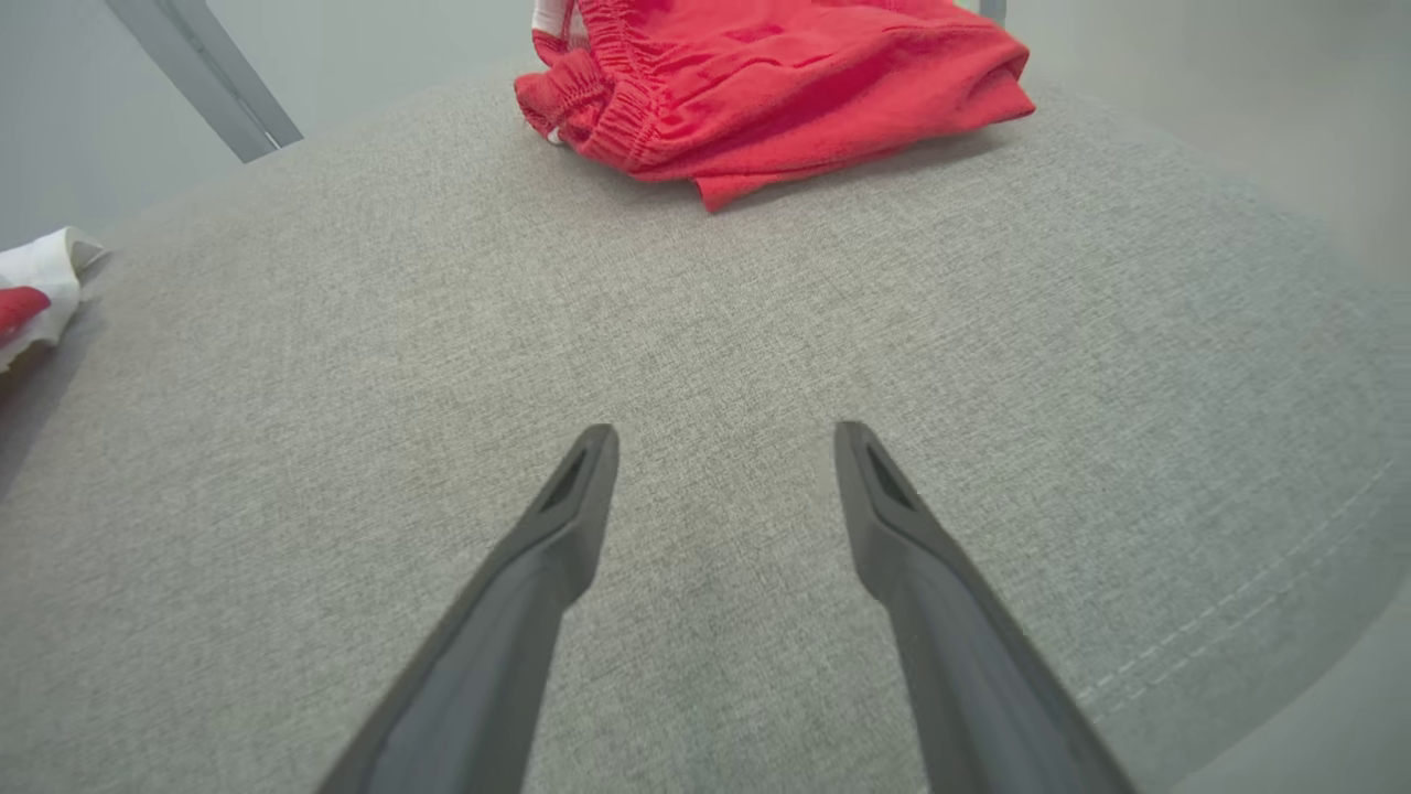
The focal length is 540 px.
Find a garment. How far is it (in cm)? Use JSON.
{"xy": [736, 95], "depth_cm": 19.1}
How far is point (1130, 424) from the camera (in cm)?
14.7
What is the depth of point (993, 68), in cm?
19.9
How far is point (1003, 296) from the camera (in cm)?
17.2
